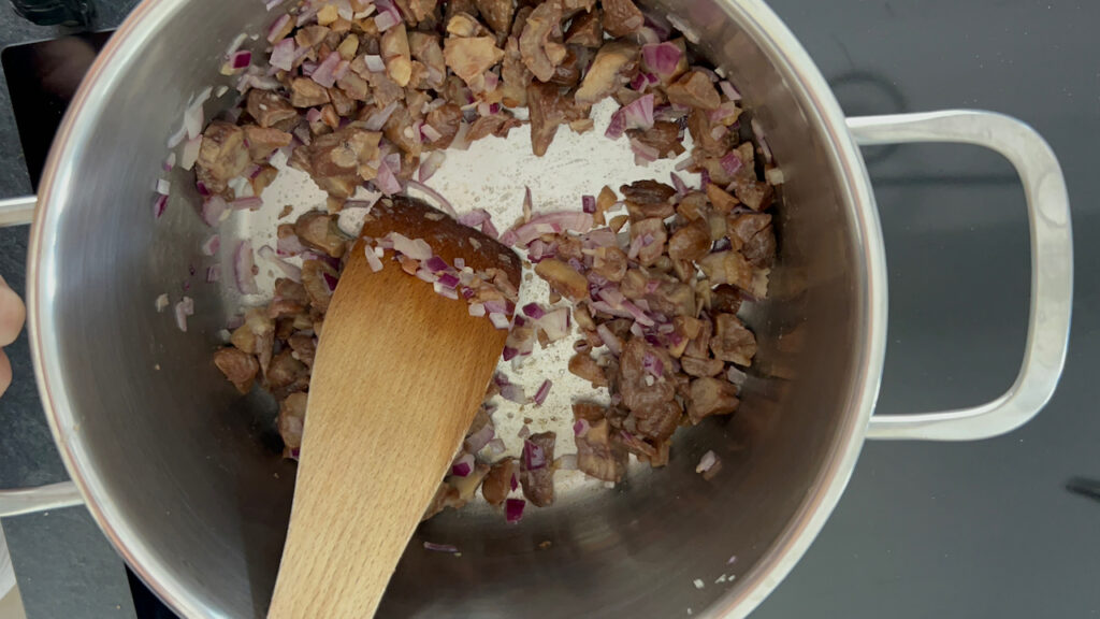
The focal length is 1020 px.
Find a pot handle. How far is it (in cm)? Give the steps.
Position in the image: (1043, 269)
Opposite edges: (990, 114), (1010, 431)
Apparent span = sqrt((1010 - 990)**2 + (431 - 114)**2) = 318 px
Actual span ~ 8.6 cm
Depth = focal length * actual span / apparent span = 1020 * 8.6 / 318 = 27.6 cm
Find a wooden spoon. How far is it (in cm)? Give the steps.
Position in the image: (382, 413)
Opposite edges: (320, 615), (446, 218)
Apparent span = sqrt((446 - 320)**2 + (615 - 218)**2) = 417 px
Actual span ~ 13.9 cm
Depth = focal length * actual span / apparent span = 1020 * 13.9 / 417 = 34.0 cm
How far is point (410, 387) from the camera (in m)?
0.35
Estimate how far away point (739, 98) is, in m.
0.34
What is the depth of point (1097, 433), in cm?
37.2
